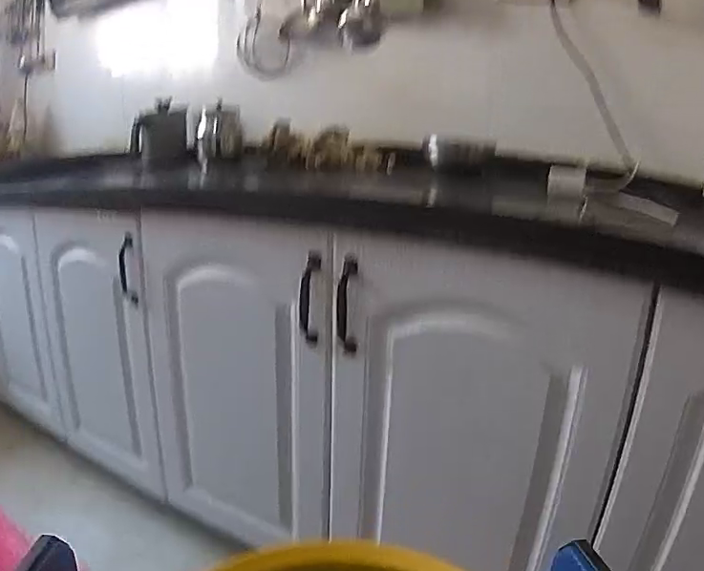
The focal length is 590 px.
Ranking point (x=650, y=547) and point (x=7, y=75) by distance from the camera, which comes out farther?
point (x=7, y=75)

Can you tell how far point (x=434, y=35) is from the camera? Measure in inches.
46.5 in

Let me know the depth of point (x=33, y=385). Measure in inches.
53.2 in

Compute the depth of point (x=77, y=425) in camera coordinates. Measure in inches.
49.7 in

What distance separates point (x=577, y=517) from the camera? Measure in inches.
24.9 in

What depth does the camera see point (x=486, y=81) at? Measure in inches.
45.0 in

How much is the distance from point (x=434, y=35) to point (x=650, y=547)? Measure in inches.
41.2 in

